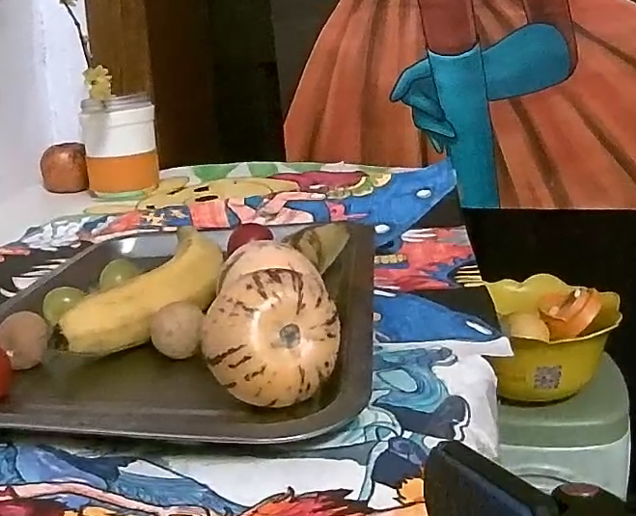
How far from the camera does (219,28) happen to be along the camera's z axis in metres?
1.00

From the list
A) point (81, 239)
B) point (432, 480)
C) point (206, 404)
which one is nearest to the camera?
point (432, 480)

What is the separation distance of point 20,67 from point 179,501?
28.12 inches

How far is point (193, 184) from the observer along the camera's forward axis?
0.77 metres

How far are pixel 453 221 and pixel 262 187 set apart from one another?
0.26 meters

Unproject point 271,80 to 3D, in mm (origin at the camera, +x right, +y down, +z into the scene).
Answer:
(-62, -253, 1009)

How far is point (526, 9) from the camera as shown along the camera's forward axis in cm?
90.1

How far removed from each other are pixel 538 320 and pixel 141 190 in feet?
1.51

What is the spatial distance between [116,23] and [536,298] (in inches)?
24.22

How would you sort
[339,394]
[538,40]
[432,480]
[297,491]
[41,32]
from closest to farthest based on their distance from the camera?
[432,480], [297,491], [339,394], [41,32], [538,40]

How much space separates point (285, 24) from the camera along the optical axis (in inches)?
38.60

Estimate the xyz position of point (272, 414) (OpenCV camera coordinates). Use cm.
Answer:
(-1.6, 5.8, 26.6)

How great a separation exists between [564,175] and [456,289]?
627mm

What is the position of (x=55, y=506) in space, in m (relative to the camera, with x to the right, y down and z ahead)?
(-0.083, 0.081, 0.213)

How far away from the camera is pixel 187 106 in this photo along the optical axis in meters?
0.93

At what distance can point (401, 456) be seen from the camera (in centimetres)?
23.3

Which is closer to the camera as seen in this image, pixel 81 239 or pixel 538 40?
pixel 81 239

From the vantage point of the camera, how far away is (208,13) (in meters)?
1.00

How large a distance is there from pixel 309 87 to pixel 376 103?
9.9 centimetres

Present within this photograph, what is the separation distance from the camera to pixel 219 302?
0.27m

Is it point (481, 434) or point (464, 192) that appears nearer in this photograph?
point (481, 434)

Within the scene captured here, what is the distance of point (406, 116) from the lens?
3.216 feet
